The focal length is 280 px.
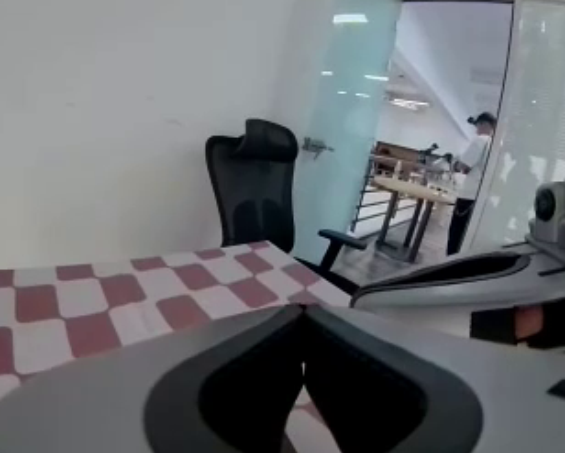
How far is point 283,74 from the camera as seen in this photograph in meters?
1.24

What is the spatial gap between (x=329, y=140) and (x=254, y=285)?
1.32 m

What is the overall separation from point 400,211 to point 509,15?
8.096 feet

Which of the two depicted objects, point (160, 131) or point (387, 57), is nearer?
point (160, 131)

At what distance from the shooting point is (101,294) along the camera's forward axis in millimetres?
413

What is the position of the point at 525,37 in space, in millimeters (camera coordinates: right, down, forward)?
(1602, -1160, 1152)

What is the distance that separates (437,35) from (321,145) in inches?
54.31

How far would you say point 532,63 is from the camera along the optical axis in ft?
3.86

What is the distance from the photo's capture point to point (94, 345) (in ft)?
1.06

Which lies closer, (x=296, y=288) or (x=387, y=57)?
(x=296, y=288)

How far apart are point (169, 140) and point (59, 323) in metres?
0.83

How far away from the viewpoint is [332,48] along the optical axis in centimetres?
135.3

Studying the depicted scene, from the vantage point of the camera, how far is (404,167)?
9.117ft

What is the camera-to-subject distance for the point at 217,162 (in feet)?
3.49

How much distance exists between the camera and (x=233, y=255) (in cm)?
64.4

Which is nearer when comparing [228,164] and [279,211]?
[228,164]

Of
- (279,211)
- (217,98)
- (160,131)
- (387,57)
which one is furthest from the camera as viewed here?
(387,57)

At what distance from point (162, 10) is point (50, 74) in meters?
0.44

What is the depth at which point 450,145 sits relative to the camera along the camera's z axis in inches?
90.42

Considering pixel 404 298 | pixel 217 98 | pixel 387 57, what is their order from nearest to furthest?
pixel 404 298
pixel 217 98
pixel 387 57

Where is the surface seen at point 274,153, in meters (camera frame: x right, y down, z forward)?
(-0.039, -0.325, 1.201)

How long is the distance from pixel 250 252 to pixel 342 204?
147.1cm

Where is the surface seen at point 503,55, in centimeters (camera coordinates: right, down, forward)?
(157.8, -114.3, 137.4)
